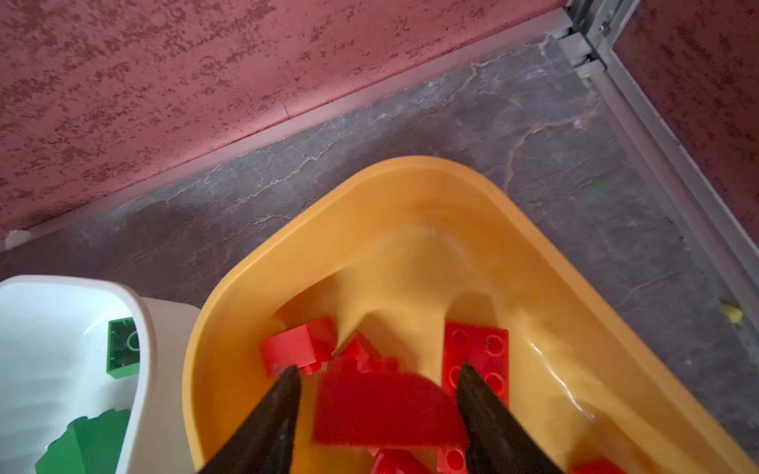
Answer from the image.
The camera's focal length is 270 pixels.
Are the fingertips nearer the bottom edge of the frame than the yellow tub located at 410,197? Yes.
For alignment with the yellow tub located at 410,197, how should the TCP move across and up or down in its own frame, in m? You'd move 0.021 meters to the right and 0.037 meters up.
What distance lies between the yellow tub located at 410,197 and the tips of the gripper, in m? I estimate 0.086 meters.
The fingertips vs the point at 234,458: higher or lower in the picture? The fingertips are higher in the picture.
